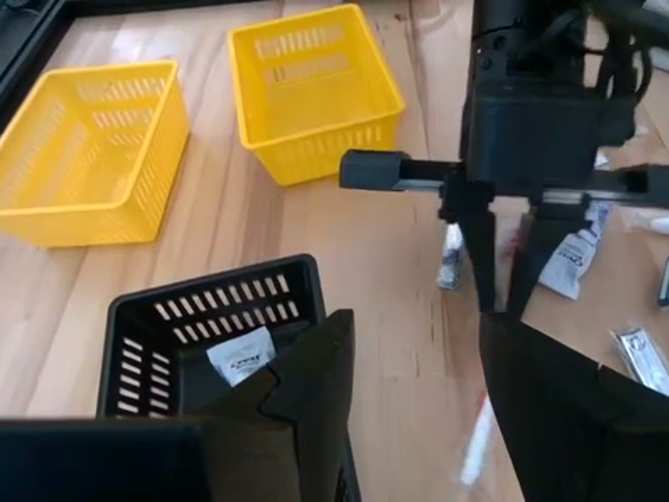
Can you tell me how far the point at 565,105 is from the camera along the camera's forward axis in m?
0.154

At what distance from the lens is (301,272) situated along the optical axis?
0.254 m

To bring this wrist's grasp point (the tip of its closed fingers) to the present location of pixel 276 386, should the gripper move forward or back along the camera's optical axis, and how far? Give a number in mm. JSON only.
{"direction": "back", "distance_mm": 38}

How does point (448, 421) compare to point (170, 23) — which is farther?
point (170, 23)

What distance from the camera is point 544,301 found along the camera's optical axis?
269 millimetres

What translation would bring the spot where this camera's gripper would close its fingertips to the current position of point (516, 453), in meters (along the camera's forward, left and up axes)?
(-0.025, -0.014, -0.019)

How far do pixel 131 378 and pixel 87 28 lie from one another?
1.525 feet

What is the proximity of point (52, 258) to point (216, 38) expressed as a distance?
284mm

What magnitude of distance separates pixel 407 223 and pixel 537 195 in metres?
0.117

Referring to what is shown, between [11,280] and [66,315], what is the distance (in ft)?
0.193

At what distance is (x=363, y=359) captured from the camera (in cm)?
26.7

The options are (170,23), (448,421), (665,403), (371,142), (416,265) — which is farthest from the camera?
(170,23)

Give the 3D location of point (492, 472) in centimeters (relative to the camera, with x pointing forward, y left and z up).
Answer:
(22.1, -8.1, -11.3)

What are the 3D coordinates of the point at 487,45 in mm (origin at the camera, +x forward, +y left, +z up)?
(207, -72, 97)

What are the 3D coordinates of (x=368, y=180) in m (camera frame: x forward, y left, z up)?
(0.231, -0.018, 0.036)

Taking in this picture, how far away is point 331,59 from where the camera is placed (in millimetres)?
416

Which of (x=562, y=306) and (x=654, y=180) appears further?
(x=562, y=306)

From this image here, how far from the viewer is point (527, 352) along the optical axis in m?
0.078

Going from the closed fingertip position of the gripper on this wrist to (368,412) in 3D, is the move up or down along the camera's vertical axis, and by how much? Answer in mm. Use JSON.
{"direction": "down", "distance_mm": 69}

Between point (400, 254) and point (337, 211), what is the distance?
0.061 meters

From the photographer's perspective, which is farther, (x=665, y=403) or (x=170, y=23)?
(x=170, y=23)

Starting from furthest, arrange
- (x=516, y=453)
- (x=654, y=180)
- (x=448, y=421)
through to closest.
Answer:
(x=448, y=421) → (x=654, y=180) → (x=516, y=453)

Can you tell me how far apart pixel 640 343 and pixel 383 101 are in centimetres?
23.7

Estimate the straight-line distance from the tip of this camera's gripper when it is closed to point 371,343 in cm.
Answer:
16.8

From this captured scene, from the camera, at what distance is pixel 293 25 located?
398 millimetres

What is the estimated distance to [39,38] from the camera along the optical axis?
504mm

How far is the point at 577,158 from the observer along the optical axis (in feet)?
0.530
